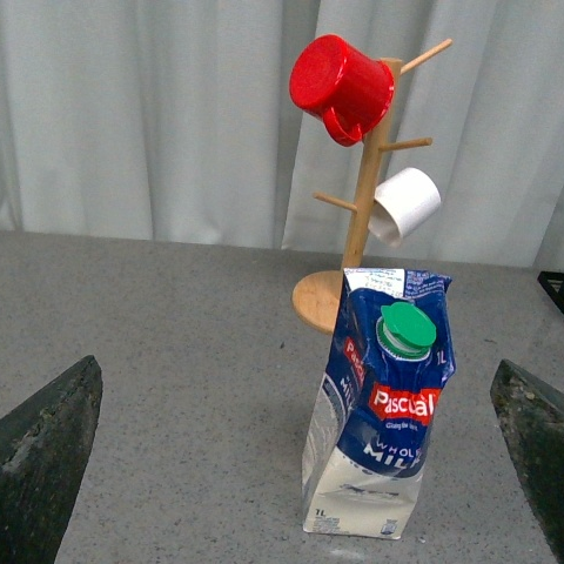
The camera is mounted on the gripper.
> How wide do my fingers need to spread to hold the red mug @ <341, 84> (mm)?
about 93 mm
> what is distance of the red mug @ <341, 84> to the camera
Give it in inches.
about 15.4 in
